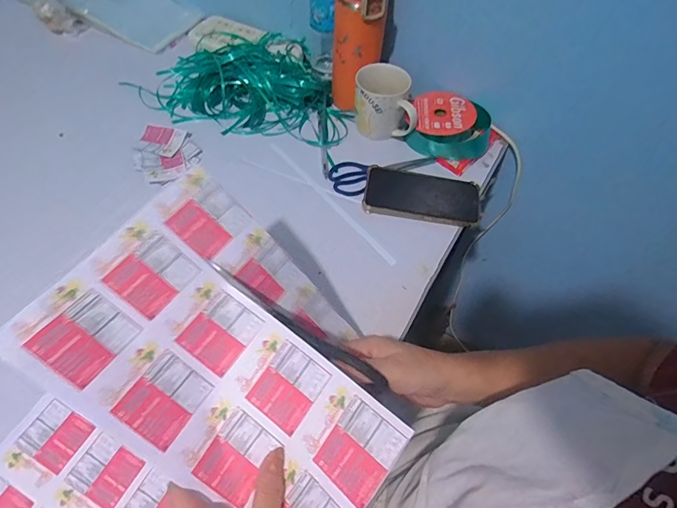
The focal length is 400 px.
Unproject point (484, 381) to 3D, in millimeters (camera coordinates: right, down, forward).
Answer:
(131, 115, 361)

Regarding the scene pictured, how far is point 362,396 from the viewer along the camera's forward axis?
302 mm

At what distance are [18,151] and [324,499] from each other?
69.3cm

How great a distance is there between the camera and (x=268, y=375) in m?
0.330

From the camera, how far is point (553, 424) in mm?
269

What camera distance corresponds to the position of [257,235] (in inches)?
14.64

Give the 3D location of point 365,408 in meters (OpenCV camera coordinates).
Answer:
(0.020, 0.115, 0.298)

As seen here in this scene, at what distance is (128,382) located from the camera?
29.9 cm

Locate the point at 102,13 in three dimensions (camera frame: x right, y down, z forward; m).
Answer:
(-0.475, -0.484, 0.807)

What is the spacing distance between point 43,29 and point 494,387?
3.483ft

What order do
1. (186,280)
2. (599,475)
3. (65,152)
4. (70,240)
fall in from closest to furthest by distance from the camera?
1. (599,475)
2. (186,280)
3. (70,240)
4. (65,152)

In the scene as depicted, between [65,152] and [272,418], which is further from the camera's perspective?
[65,152]

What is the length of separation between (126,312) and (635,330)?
0.917 meters

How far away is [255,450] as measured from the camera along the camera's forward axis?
0.316 metres

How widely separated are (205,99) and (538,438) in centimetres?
68.5

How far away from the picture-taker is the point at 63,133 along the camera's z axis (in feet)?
2.137

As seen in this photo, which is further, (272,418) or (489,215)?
(489,215)

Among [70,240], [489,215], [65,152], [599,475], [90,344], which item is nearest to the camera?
[599,475]

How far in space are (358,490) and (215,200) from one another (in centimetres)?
25.7

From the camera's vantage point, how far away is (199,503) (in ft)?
0.946

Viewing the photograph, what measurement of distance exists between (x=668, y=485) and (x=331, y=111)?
636mm

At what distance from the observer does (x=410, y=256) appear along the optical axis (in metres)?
0.543

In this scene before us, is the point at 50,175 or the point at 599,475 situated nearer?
the point at 599,475
